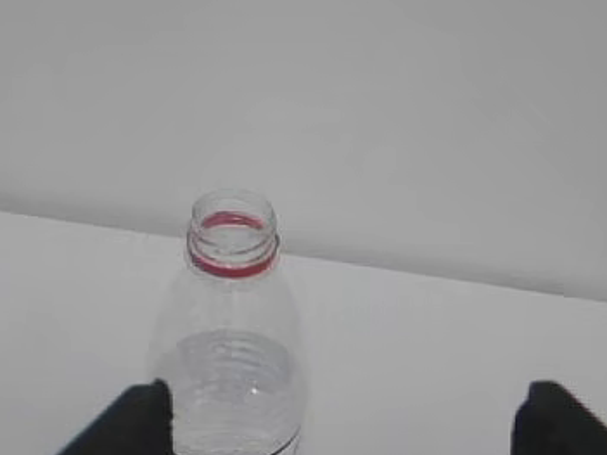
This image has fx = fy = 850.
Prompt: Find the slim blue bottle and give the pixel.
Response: I'd need a view that shows the slim blue bottle, and this one doesn't.

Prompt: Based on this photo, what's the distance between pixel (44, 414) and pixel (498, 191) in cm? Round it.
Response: 32 centimeters

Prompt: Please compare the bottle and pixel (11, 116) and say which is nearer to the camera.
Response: The bottle

